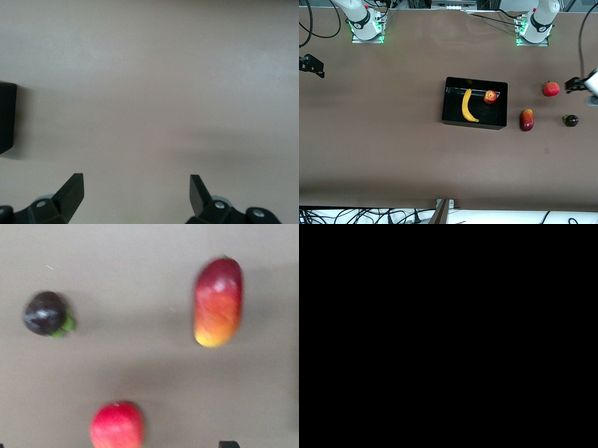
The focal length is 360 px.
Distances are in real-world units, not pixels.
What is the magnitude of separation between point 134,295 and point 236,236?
0.162 m

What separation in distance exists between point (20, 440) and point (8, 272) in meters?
0.271

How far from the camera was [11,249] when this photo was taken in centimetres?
50.6

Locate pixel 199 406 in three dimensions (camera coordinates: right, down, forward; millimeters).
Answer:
(74, 105, 552)

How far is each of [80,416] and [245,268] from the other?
0.331 meters

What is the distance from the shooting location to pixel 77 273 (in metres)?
0.510

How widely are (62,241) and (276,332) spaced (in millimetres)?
329

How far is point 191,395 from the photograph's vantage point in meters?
0.548

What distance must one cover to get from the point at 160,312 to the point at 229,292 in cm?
10.9

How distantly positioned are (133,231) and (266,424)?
13.60 inches

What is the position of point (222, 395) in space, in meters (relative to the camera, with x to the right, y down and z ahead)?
(0.108, 0.087, 0.546)

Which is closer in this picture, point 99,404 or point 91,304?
point 91,304

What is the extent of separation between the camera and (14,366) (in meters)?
0.552

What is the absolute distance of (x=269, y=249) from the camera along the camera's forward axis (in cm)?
49.0

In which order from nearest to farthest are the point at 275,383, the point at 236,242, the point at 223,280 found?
the point at 223,280, the point at 236,242, the point at 275,383

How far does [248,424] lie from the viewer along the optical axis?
55.6cm

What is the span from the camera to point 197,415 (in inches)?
21.87

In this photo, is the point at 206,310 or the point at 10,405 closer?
the point at 206,310

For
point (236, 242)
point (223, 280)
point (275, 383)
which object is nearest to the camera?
point (223, 280)

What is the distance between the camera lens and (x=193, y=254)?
19.50 inches

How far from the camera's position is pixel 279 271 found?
1.631 ft

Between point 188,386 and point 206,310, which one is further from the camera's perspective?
point 188,386

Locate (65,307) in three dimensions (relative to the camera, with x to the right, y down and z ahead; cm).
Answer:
(-11.7, -4.0, 50.0)
